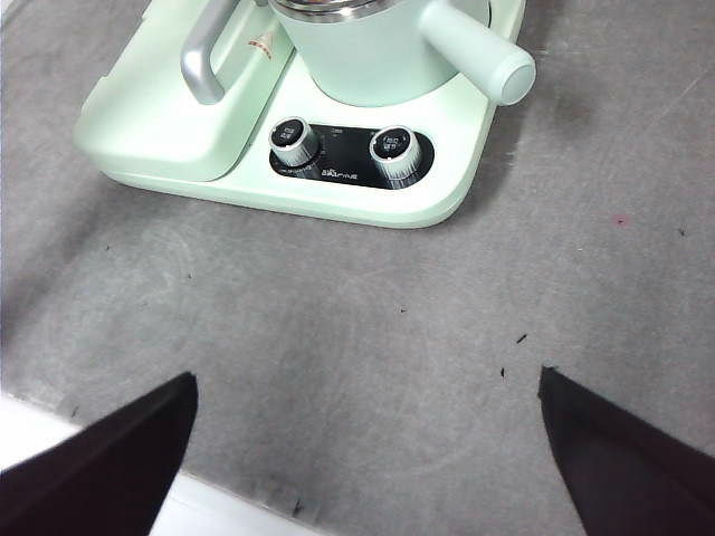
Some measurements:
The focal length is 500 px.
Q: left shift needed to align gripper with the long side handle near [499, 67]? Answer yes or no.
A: no
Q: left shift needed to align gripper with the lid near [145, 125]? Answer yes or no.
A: yes
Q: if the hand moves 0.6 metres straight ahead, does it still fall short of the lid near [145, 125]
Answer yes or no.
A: no
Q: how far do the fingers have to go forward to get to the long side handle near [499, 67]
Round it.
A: 0.20 metres forward.
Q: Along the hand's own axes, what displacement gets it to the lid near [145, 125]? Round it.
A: 0.18 metres left, 0.03 metres up, 0.32 metres forward.
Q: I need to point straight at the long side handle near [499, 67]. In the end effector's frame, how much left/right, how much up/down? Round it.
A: 0.07 metres right, 0.07 metres up.
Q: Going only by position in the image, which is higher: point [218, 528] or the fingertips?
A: The fingertips.
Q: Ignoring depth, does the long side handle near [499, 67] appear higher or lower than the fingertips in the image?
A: Higher.
